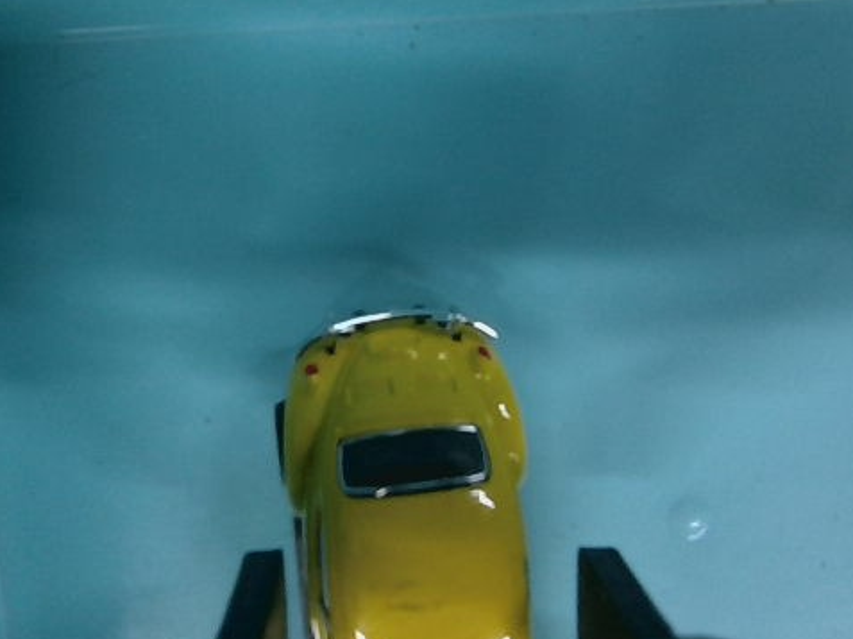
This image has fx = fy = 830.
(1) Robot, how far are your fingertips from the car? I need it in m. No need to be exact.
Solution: roughly 0.03 m
